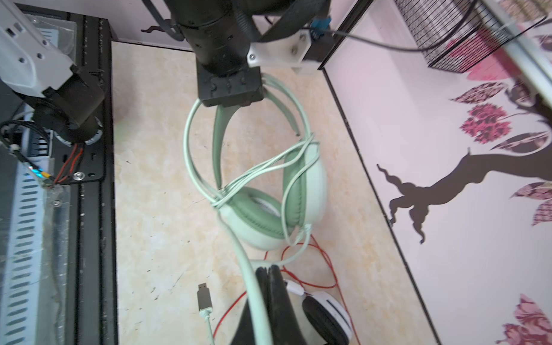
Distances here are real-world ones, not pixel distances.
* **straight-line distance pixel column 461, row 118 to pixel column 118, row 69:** 85.3 centimeters.
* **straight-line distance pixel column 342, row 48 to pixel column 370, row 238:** 64.7 centimeters.
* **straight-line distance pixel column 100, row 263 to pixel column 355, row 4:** 93.8 centimeters.
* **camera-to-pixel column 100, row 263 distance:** 33.9 centimeters.
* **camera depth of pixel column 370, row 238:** 61.6 centimeters.
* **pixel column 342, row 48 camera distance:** 76.9 centimeters.
